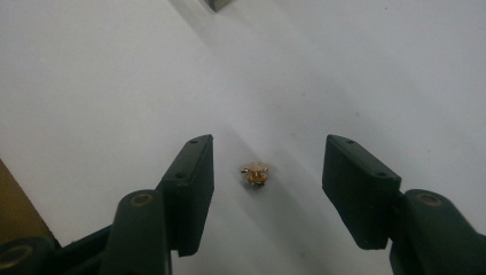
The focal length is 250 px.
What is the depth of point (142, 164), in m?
0.129
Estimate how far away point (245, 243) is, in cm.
12.4
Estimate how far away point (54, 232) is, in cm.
12.5
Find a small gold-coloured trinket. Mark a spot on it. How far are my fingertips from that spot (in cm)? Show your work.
Where the fingertips would meet: at (262, 151), depth ≈ 11.2 cm
Small gold-coloured trinket: at (256, 170), depth ≈ 12.3 cm
Ahead = object depth - fingertip depth = 12.3 - 11.2 = 1.1 cm
Right of the fingertips ≈ -0.2 cm
Down from the fingertips ≈ 1.0 cm
Total distance = √(ahead² + right² + down²) = √(1.1² + (-0.2)² + 1.0²) = 1.5 cm
